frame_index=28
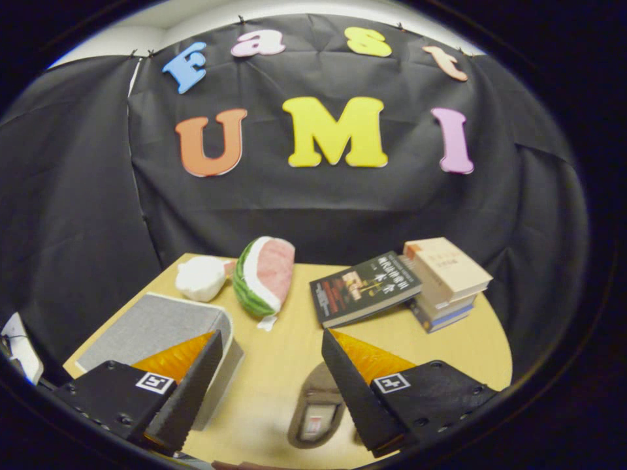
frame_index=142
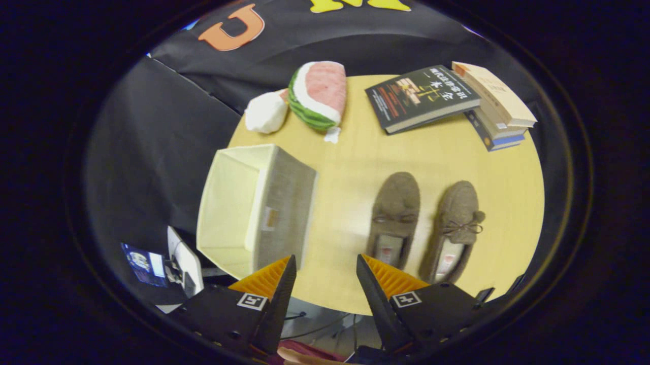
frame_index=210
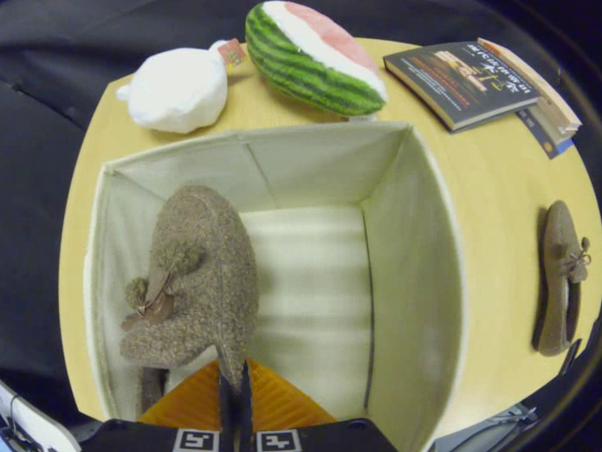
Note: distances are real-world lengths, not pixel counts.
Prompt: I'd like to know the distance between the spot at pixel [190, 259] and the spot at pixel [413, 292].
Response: Approx. 14.1 cm.

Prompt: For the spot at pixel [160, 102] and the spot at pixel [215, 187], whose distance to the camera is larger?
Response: The spot at pixel [160, 102].

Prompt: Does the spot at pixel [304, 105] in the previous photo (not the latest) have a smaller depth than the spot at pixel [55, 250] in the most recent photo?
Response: Yes.

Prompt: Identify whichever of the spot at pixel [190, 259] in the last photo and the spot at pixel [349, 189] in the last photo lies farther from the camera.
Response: The spot at pixel [349, 189] in the last photo.

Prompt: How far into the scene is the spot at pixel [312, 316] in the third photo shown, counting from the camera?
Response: Approx. 24.8 cm.

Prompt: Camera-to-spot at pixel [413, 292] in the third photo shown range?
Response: Approx. 15.9 cm.

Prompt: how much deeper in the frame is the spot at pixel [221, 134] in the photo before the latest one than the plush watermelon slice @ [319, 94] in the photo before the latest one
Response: Approx. 50.0 cm.

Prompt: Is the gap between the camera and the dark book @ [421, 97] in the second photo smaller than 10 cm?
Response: No.

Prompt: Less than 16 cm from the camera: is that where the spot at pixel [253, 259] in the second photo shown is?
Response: No.

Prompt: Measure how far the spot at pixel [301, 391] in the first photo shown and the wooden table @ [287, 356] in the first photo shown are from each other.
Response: Approx. 10.8 cm.

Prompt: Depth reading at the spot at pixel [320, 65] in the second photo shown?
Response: Approx. 34.2 cm.

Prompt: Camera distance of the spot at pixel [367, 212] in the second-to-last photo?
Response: Approx. 32.0 cm.

